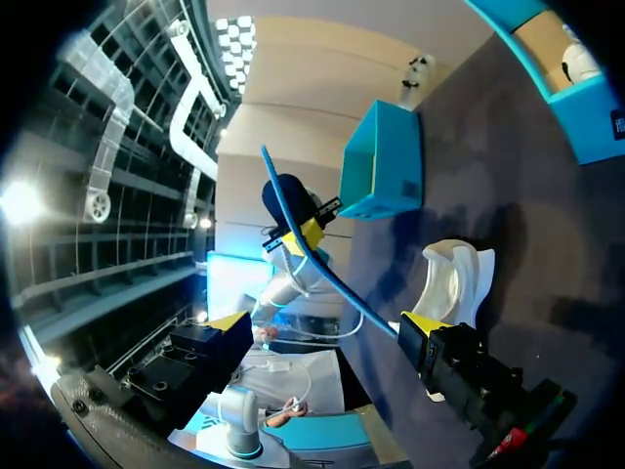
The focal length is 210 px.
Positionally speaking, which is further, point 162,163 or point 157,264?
point 157,264

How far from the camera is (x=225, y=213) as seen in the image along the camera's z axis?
6.148ft

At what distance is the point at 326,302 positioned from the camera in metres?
2.186

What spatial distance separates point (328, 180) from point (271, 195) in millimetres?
1599

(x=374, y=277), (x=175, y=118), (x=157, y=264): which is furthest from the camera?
(x=157, y=264)

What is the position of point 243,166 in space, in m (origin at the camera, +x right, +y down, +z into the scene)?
(-0.744, -0.665, 1.665)

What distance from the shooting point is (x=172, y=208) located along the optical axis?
16.561 feet

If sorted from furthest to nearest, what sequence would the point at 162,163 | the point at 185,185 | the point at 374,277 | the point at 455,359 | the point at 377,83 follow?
1. the point at 185,185
2. the point at 162,163
3. the point at 377,83
4. the point at 374,277
5. the point at 455,359

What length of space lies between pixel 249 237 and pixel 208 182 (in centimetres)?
560.1

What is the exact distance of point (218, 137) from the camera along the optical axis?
545.5 cm

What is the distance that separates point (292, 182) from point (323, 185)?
5.249 feet

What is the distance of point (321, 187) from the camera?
1.853 metres

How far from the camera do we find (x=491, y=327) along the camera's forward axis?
22.7cm

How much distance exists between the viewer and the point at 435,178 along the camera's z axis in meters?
0.433

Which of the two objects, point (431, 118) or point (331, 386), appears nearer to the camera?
point (431, 118)

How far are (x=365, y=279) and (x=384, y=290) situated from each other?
171 mm

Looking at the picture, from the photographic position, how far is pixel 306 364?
921 millimetres

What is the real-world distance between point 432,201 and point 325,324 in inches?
85.09

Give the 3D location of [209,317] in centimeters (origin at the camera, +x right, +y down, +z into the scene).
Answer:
(-115.6, 75.8, 170.1)

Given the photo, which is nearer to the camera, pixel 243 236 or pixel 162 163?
pixel 243 236

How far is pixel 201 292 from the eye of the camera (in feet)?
20.745

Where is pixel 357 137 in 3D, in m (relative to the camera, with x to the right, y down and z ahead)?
(0.117, -0.383, 0.692)

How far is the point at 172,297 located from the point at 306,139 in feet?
21.507
